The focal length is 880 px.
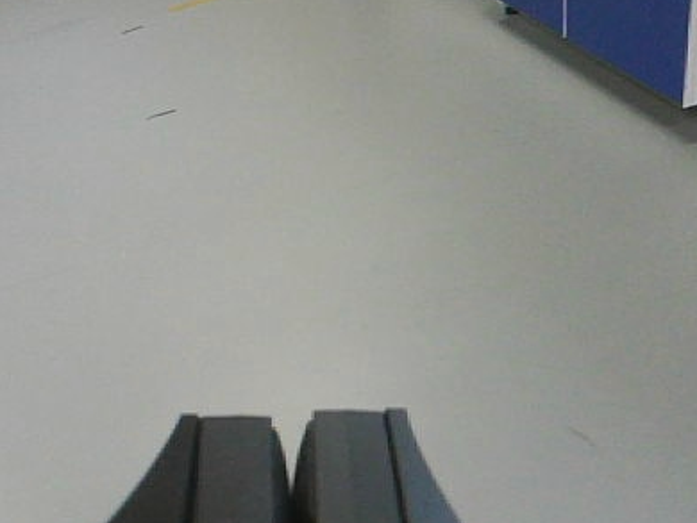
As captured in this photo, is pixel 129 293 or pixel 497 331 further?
pixel 129 293

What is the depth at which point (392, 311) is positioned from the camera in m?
1.486

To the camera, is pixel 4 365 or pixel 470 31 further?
pixel 470 31

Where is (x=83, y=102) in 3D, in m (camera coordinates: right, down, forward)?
(-0.711, -0.427, 2.320)

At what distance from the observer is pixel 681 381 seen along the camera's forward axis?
4.217ft

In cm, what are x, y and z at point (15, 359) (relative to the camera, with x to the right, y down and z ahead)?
(-58.5, 17.3, 151.9)

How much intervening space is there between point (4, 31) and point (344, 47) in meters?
1.249

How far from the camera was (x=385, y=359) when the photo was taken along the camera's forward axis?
1.398 meters

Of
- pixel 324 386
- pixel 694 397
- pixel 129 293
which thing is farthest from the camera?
pixel 129 293

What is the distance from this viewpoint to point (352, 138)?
6.437 feet

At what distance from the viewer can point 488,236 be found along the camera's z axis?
1612 millimetres

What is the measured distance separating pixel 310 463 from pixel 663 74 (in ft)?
5.762

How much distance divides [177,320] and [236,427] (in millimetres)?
1448

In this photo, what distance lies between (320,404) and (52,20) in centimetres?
203.9

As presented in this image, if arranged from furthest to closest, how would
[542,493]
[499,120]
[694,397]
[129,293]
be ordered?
1. [499,120]
2. [129,293]
3. [694,397]
4. [542,493]

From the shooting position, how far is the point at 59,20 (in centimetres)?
284.5

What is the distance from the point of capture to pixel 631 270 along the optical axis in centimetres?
148.6

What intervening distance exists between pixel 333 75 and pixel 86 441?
1.212m

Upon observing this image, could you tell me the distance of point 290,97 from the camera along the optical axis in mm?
2169

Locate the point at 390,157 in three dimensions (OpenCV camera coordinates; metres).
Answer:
(0.089, -0.220, 1.876)

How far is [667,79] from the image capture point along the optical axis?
1.714 m

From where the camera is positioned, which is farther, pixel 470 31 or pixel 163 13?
pixel 163 13

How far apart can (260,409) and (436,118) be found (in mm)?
881
